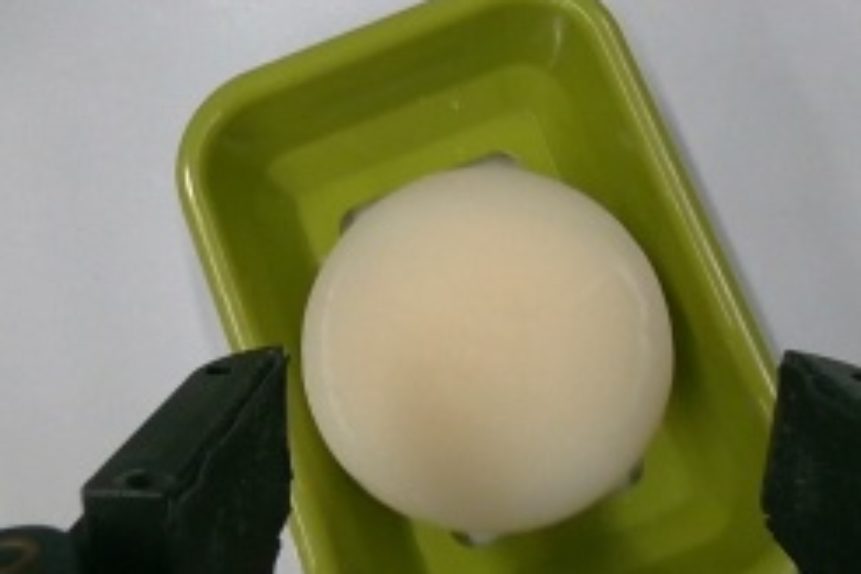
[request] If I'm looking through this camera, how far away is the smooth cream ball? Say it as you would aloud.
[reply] Five inches
